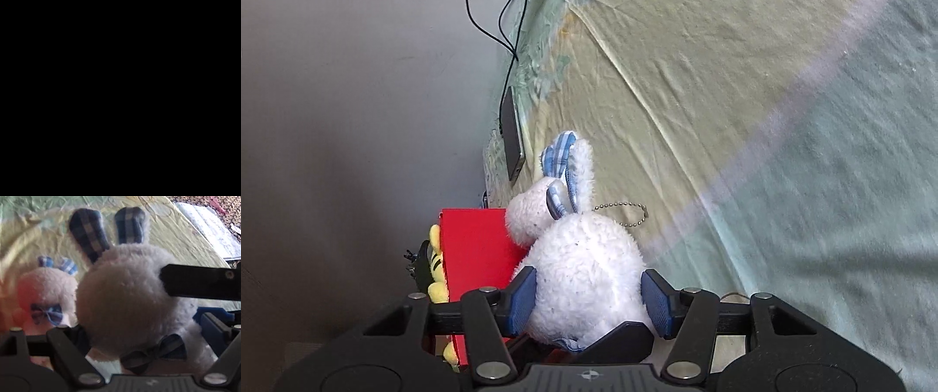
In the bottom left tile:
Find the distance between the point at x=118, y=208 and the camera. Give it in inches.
approx. 18.4 inches
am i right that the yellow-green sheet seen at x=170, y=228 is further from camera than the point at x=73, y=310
yes
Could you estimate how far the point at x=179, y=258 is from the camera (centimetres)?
approx. 40.7 centimetres
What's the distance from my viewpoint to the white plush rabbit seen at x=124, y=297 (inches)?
approx. 4.3 inches
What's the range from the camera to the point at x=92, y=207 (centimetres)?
approx. 45.1 centimetres
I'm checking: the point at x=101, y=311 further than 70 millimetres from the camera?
yes
